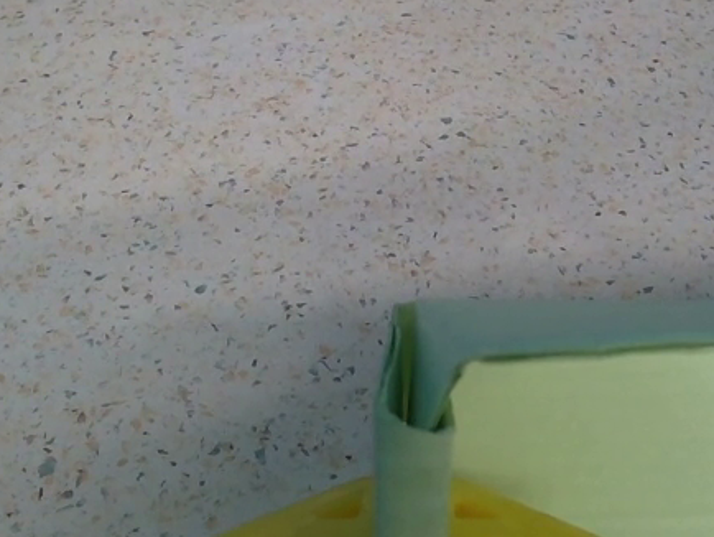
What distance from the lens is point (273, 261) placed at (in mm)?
204

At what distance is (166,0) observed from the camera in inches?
11.41

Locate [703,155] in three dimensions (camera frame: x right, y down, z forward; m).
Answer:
(0.127, -0.041, 0.227)

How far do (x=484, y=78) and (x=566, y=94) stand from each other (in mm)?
33

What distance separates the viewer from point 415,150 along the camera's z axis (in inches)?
9.11

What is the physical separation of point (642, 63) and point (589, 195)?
0.269 feet

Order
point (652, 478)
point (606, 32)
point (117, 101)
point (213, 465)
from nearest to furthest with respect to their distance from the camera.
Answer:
point (652, 478) < point (213, 465) < point (117, 101) < point (606, 32)

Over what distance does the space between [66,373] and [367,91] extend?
0.480 ft

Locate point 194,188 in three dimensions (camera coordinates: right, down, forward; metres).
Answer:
(-0.055, -0.027, 0.223)

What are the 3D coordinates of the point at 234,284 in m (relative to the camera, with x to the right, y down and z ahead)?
(-0.037, 0.005, 0.200)

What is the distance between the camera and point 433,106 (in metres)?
0.24

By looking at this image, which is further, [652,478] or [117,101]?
[117,101]

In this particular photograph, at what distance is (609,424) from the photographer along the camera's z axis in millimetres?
106

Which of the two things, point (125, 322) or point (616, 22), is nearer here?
point (125, 322)

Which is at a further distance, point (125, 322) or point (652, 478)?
point (125, 322)

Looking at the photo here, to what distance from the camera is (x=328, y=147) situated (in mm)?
233

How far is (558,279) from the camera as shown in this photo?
0.20 m

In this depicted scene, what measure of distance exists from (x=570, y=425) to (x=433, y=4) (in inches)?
9.07

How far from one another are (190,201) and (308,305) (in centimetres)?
5.9

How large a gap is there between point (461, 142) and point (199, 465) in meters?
0.14

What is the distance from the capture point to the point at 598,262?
7.88 inches

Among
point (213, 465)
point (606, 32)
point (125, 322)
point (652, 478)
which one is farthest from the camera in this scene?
point (606, 32)

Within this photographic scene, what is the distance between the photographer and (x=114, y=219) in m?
0.22
